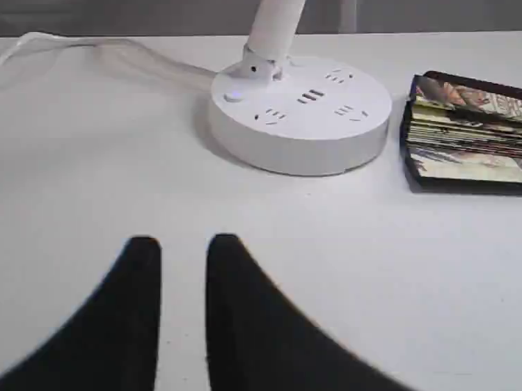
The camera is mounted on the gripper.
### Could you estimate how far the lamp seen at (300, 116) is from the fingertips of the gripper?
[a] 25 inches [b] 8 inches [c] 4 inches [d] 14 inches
d

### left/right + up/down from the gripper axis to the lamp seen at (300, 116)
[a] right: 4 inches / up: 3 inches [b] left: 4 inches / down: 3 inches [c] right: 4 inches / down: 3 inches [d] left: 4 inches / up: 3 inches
c

